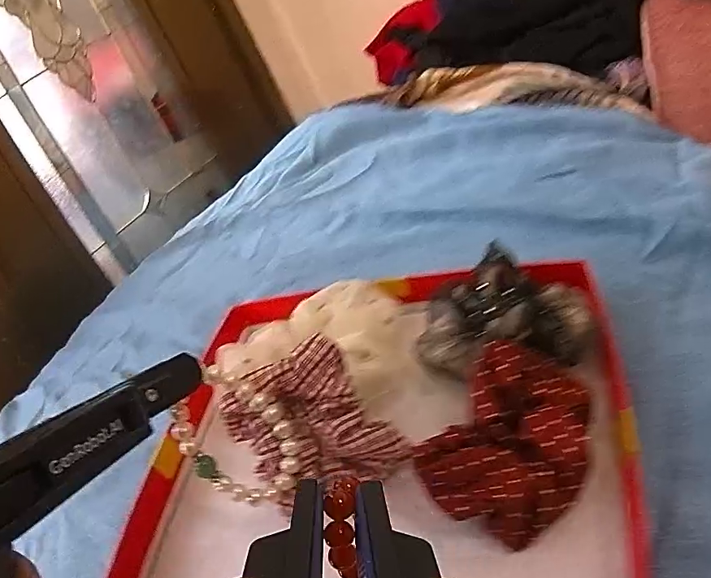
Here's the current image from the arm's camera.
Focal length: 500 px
Which sits further from the lens, the spot at pixel [340, 174] or the tray seen at [628, 454]?
spot at pixel [340, 174]

Compare the depth of the spot at pixel [175, 439] and the spot at pixel [543, 367]. Which is farther?
spot at pixel [175, 439]

Estimate the camera's range to the spot at pixel [704, 331]. (Unit: centimeters) Number only.
26.1

Quick sanity check: the spot at pixel [9, 562] more than 20 centimetres out from the camera?
no

